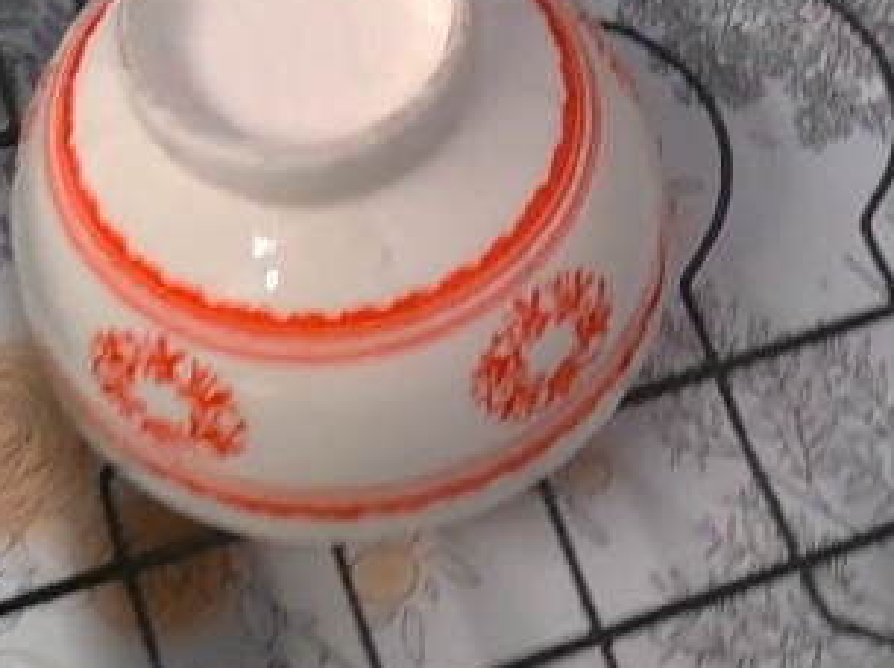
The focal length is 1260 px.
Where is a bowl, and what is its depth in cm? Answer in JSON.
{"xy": [344, 194], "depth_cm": 17.0}
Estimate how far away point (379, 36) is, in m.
0.171
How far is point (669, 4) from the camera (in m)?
0.274
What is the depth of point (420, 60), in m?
0.169
